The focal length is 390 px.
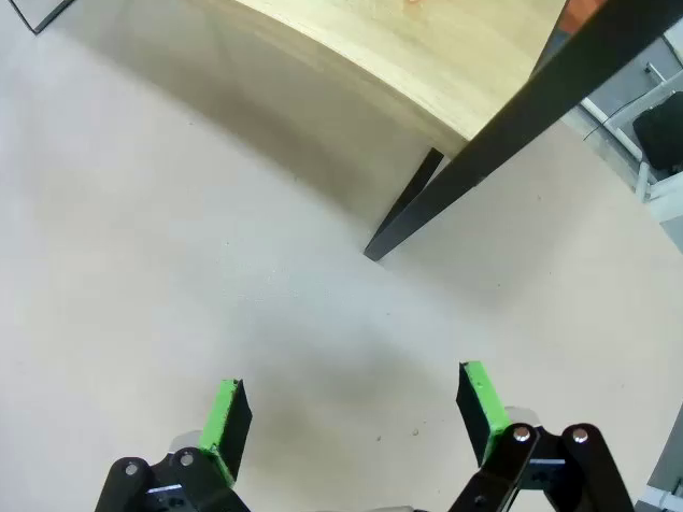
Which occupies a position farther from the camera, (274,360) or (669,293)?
(669,293)

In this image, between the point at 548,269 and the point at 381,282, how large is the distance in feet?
0.46

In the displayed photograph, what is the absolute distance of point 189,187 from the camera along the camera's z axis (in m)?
0.25

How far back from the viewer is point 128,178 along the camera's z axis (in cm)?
24.6

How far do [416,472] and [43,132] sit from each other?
393 millimetres

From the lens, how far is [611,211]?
29.8cm

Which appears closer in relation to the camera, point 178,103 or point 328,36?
point 328,36

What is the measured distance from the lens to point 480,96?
0.352 feet

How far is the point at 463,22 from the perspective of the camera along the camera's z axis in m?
0.11

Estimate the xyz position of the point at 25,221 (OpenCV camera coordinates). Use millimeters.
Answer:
(-246, -28, 228)

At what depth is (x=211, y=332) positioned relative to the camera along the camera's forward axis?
23.7 centimetres

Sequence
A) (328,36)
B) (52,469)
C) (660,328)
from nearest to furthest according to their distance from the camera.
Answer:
(328,36)
(52,469)
(660,328)

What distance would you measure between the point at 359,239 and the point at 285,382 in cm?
10.7

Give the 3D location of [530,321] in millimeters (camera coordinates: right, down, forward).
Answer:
(145, 49, 268)

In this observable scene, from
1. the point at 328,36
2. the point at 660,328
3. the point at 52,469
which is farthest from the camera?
the point at 660,328

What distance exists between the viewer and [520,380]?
259 millimetres

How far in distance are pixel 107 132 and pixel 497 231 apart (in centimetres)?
30.9

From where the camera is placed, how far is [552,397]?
0.854 ft

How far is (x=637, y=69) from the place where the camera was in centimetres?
139.9

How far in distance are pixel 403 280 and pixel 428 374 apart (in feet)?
0.22

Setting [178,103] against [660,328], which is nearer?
[178,103]

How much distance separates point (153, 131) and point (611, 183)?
40.3 centimetres

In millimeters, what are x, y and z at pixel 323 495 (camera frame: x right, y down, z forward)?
(-12, 162, 227)
